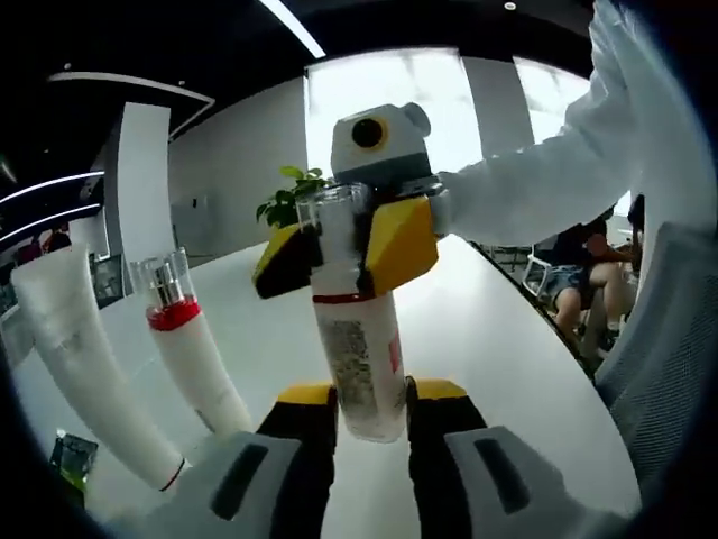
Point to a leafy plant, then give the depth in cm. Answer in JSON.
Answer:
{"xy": [290, 197], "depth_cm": 82.5}

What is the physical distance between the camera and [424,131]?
0.169 metres

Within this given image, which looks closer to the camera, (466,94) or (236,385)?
(236,385)

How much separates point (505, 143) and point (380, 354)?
259.3 cm

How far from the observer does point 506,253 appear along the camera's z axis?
1903 mm

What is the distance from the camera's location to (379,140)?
0.152m

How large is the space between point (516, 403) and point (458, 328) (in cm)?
15.3

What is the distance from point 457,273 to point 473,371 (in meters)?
0.350

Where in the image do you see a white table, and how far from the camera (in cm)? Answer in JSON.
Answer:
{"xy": [495, 336], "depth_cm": 27.1}

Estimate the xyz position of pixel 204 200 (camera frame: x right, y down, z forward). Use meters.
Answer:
(-1.971, -0.862, 2.380)

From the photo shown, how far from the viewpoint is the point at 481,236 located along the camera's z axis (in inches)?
8.92

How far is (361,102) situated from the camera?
204.0 cm

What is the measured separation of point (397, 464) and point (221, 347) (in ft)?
0.936

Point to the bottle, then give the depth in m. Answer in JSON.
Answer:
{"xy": [359, 359], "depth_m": 0.082}

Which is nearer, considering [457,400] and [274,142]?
[457,400]

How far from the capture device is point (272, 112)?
2153 mm

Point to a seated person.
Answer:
[585, 270]

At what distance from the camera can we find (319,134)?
87.66 inches

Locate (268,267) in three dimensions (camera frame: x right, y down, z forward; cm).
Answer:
(-3.5, -0.1, 8.2)

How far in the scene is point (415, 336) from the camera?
0.302 metres

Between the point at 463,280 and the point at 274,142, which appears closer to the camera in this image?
the point at 463,280
